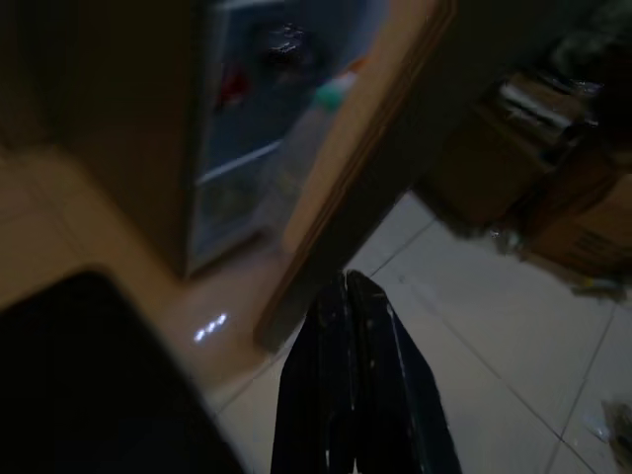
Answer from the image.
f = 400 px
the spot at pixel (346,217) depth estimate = 16 inches
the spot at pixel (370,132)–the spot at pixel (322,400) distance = 11 inches
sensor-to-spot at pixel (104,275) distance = 31 inches
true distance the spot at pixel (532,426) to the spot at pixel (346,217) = 31 inches
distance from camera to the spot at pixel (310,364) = 3 inches
